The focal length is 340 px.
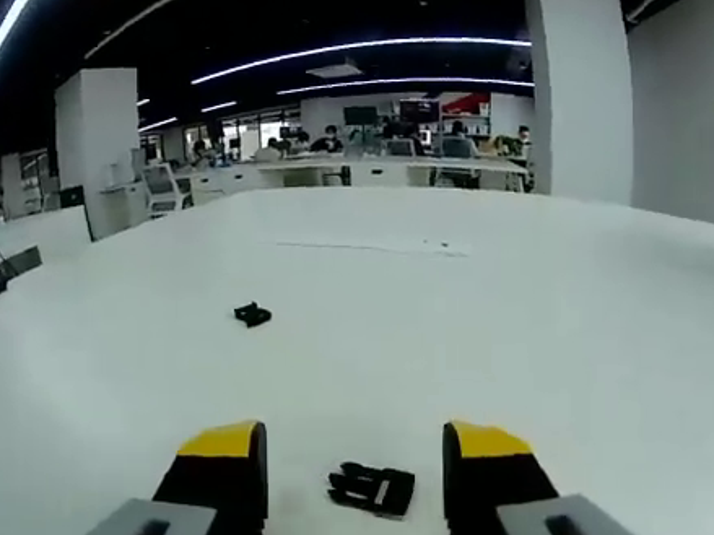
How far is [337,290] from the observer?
0.990 ft

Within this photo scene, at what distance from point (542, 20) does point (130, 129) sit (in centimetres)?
509.3

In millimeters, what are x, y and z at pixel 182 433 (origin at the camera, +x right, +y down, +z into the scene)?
(-88, 83, 143)

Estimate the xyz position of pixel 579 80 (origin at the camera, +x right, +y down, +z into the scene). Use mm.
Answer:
(1612, -1376, 1829)

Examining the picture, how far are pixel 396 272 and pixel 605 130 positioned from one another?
2585mm

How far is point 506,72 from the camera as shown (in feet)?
14.49

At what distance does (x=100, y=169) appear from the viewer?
3537mm

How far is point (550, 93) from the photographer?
1.98 metres

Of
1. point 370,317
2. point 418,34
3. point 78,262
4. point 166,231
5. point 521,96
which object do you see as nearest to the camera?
point 370,317

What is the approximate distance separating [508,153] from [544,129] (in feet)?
8.19

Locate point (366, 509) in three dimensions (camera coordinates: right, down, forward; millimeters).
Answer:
(4, 92, 106)

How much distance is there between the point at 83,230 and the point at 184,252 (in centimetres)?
187.7

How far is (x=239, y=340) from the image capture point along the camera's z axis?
22.8 centimetres

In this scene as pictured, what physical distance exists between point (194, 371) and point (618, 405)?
0.25m

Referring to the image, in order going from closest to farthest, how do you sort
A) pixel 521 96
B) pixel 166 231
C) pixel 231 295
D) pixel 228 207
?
1. pixel 231 295
2. pixel 166 231
3. pixel 228 207
4. pixel 521 96

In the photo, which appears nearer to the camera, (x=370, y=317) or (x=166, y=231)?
(x=370, y=317)

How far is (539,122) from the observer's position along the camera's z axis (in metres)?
2.41

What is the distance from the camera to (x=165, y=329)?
242 millimetres

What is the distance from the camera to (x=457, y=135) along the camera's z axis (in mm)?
4192

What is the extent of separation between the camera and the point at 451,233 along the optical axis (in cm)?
46.4

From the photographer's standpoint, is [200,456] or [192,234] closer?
[200,456]

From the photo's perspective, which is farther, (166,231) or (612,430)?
(166,231)

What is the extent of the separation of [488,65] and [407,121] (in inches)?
67.28
